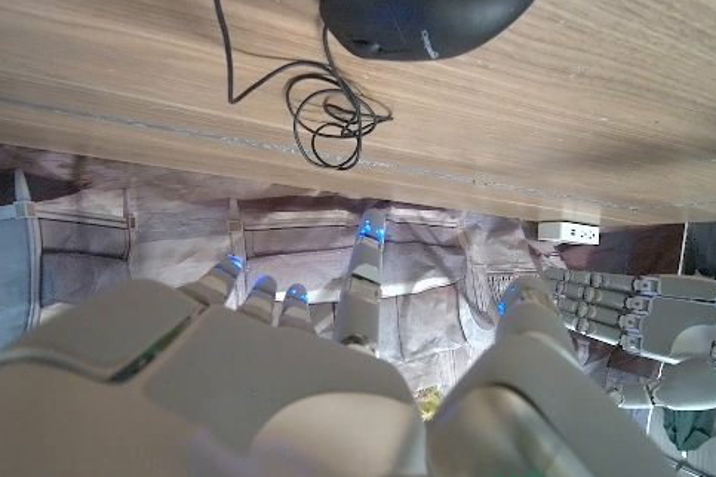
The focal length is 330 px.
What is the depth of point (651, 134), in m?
0.310
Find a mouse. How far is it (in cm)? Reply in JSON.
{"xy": [399, 15], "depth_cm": 14.6}
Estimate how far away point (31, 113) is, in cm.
40.2
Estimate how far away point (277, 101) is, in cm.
30.8
